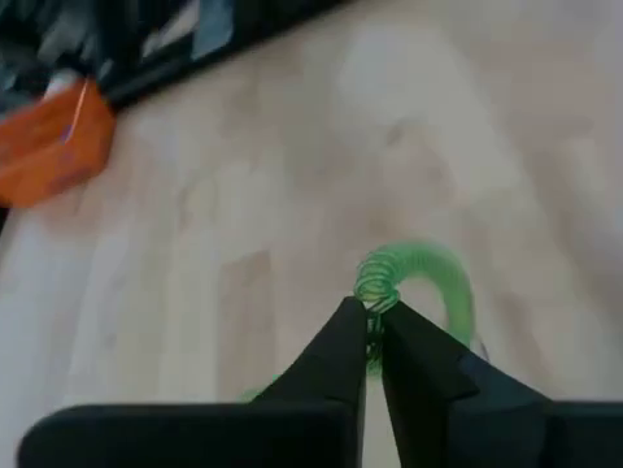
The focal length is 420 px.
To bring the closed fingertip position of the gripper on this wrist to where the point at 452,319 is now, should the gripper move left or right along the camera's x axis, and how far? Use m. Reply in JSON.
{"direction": "right", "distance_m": 0.067}

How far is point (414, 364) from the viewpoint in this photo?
0.231ft

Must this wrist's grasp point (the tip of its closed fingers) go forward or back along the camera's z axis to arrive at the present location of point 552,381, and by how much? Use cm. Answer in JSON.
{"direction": "forward", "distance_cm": 9.3}

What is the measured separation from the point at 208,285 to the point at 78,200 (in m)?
0.238

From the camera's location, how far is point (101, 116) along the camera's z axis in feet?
1.668

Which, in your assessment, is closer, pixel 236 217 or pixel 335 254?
pixel 335 254

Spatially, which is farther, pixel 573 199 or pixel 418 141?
pixel 418 141

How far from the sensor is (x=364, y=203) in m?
0.308

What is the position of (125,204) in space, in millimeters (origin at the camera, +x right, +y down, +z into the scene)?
(-187, -29, 429)

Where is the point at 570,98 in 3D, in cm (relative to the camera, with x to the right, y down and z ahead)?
(17.8, -9.3, 28.0)

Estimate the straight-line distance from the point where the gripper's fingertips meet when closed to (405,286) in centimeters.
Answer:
15.9

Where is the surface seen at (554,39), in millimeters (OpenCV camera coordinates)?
(185, -148, 312)

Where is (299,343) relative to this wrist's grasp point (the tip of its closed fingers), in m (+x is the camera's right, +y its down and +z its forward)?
(-0.022, 0.050, 0.162)

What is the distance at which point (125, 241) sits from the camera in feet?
1.310

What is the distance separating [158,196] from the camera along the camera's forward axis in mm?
413

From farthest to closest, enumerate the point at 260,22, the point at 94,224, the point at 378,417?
the point at 260,22 → the point at 94,224 → the point at 378,417

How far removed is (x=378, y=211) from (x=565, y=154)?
125 millimetres

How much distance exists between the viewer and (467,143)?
0.970 feet

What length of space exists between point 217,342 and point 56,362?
159 millimetres

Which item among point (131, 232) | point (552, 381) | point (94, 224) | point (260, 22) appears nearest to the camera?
point (552, 381)

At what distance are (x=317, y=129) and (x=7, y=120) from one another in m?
0.425

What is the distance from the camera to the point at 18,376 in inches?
14.30

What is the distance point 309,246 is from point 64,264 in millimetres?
267

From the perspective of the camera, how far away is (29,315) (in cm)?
40.1

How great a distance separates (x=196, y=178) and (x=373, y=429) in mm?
278

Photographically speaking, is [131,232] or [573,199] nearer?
[573,199]

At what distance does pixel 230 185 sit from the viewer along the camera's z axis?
37.9 centimetres
